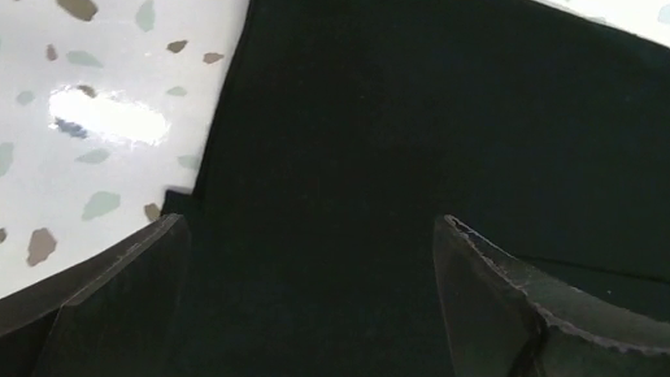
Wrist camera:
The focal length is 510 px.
Along the approach axis only, how far from the fingertips to the dark fabric at pixel column 401, row 91?
a) 107 mm
b) 16 mm
c) 30 mm
d) 57 mm
-> a
Based on this wrist cam shot, is the dark fabric at pixel column 401, row 91 left of where the TCP is now?
a) No
b) Yes
-> a
